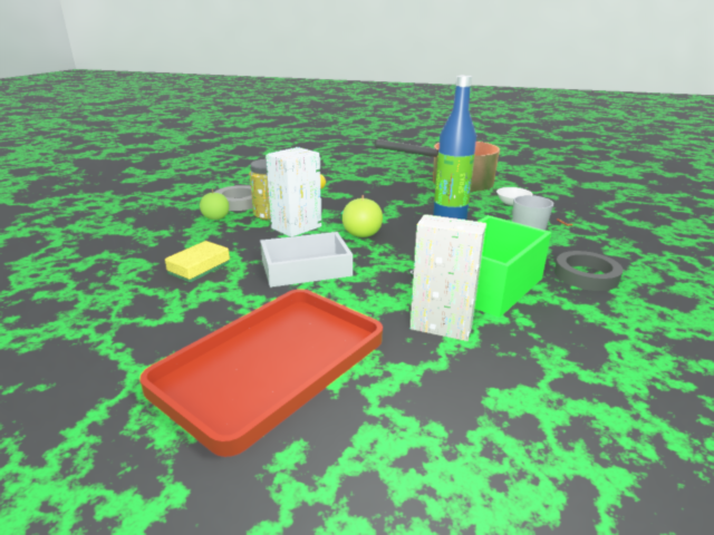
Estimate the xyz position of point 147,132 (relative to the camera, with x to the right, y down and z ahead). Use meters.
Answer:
(-0.800, -0.519, 1.888)

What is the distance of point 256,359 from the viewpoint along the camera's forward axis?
65.1 centimetres

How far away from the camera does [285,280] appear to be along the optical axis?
832mm

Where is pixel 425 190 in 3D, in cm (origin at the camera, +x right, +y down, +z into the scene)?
(18.0, -20.3, 129.4)

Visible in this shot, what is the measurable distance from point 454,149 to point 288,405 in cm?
66.4

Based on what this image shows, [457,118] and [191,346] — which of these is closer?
[191,346]

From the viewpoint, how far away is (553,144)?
5.787 feet

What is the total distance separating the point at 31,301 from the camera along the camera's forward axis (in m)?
0.782

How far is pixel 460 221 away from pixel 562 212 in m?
0.610

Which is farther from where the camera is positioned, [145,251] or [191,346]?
[145,251]

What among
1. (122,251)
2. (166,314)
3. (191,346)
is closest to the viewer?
(191,346)

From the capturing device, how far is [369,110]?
2.339 m

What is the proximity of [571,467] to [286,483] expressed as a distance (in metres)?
0.289

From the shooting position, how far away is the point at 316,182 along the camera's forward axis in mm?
1014

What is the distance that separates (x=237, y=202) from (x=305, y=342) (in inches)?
22.00

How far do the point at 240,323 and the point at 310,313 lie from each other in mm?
109

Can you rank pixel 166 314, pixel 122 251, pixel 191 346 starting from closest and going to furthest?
1. pixel 191 346
2. pixel 166 314
3. pixel 122 251

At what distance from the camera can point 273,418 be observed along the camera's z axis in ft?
1.780

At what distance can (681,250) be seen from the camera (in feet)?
3.194

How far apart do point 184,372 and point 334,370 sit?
0.191 metres

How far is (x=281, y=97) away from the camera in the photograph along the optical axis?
2685 millimetres

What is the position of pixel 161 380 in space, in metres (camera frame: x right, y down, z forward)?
(-0.243, 0.140, 0.612)

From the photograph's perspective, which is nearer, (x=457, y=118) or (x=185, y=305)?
(x=185, y=305)
